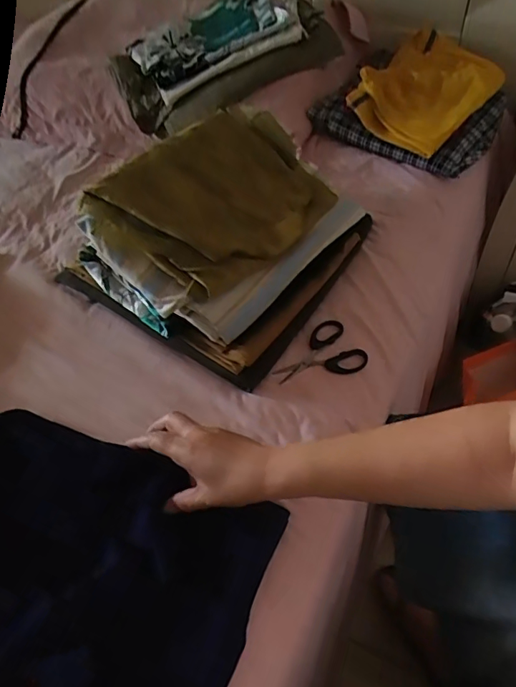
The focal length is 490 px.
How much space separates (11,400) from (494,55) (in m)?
1.074

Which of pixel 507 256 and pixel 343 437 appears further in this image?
pixel 507 256

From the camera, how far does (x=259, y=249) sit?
1.707 feet

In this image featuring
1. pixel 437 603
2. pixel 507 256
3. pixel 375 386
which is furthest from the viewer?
pixel 507 256

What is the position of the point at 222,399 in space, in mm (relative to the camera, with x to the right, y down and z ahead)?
(-37, 62, 524)

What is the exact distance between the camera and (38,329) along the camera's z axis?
58.0cm

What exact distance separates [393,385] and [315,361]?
9.9cm

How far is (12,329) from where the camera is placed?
58.2 cm

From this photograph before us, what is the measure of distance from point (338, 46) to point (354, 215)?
0.341 metres

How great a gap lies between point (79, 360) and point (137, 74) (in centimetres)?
45.7

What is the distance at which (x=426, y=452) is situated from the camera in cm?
34.7

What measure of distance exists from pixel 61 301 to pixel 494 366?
0.613 metres

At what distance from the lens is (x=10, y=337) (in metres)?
0.577

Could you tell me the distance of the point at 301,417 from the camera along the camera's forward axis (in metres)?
0.516

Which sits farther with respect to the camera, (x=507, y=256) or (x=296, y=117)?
(x=507, y=256)

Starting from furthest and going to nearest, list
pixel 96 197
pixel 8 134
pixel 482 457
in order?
pixel 8 134 > pixel 96 197 > pixel 482 457

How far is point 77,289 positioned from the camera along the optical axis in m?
0.612

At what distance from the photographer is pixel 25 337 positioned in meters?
0.575

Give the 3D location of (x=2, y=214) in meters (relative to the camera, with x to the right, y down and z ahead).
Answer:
(-0.347, -0.173, 0.691)

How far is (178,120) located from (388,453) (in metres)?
0.618

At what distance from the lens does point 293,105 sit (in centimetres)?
74.4

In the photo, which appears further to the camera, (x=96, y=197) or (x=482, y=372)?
(x=482, y=372)

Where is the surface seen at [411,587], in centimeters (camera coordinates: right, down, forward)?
(15.3, 24.4, 46.8)
